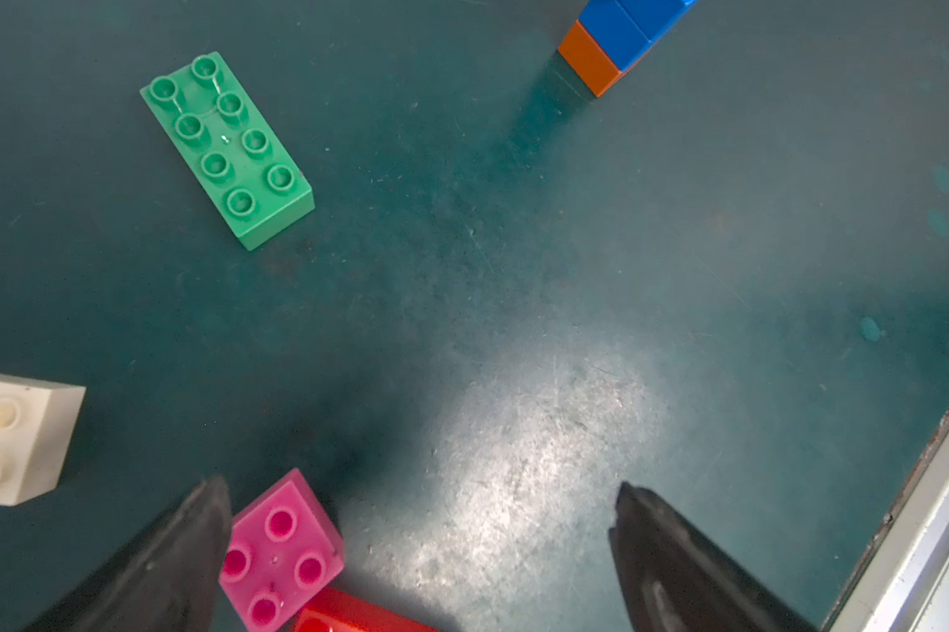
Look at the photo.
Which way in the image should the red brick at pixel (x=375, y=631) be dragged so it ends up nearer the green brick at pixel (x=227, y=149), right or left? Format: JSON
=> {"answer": "left"}
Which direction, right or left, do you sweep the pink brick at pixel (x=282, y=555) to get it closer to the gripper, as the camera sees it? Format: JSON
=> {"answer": "right"}
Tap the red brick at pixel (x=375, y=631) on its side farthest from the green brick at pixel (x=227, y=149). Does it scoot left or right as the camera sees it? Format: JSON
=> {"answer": "left"}
